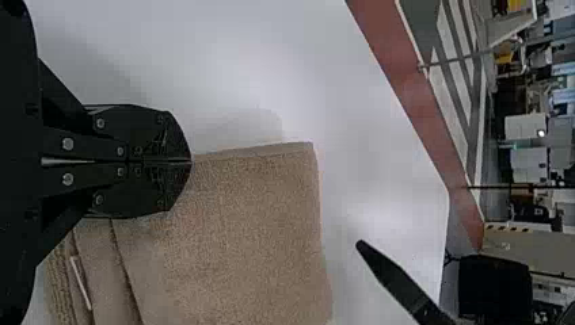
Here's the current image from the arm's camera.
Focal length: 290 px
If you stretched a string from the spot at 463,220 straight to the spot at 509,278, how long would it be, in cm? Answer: 112.5
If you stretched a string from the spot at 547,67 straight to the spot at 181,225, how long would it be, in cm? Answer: 1017.6
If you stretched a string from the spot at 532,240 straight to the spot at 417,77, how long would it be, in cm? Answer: 437.3
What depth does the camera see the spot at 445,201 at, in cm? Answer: 76.8
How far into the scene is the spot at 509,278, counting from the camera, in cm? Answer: 344.3
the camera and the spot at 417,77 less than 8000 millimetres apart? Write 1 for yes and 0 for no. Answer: 1
